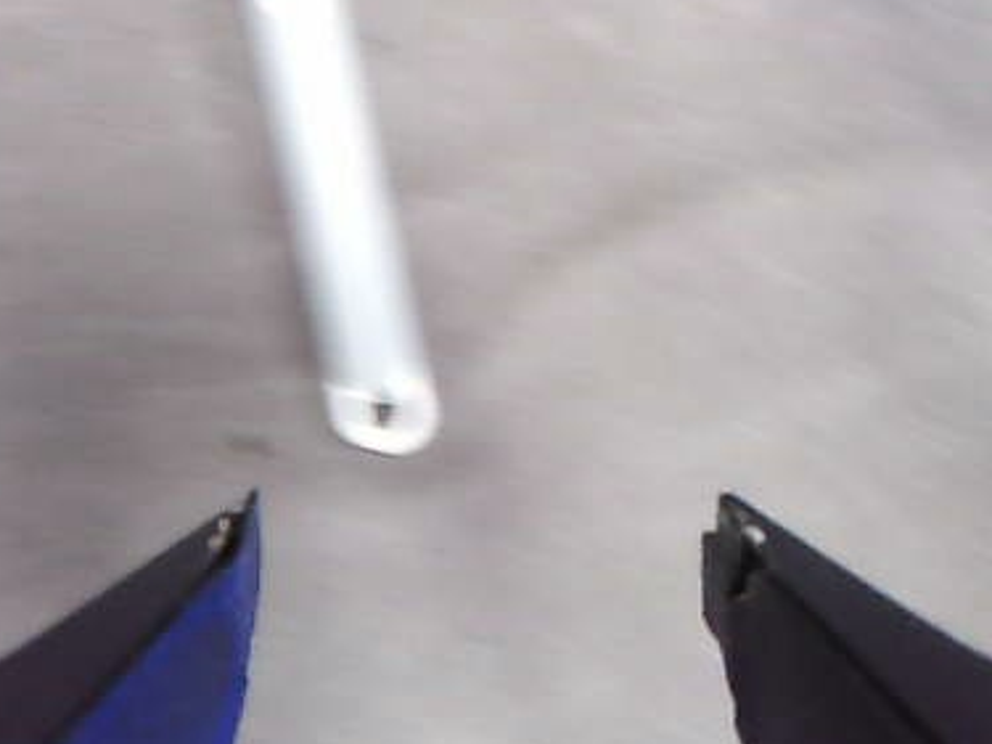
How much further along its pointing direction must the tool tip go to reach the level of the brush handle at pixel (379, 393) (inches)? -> The forward distance from the fingertips along the tool axis to the brush handle at pixel (379, 393) is 5.7 in.
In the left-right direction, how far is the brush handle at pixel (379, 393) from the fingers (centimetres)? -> Lining my fingers up with the brush handle at pixel (379, 393) takes a sideways move of 2.5 cm to the left.
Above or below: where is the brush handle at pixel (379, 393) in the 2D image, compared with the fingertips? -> In the 2D image, the brush handle at pixel (379, 393) is above the fingertips.
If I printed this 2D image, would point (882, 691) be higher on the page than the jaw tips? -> No.
